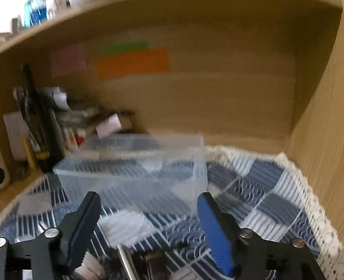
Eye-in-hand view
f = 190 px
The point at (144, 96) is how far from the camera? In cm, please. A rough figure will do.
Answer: 48
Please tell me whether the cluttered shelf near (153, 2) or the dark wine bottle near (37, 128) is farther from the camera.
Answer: dark wine bottle
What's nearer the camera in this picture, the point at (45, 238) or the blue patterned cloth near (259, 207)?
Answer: point at (45, 238)
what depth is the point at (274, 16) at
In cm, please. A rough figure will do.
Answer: 28
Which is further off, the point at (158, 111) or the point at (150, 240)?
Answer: point at (158, 111)
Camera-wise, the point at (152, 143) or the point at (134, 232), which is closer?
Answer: point at (134, 232)
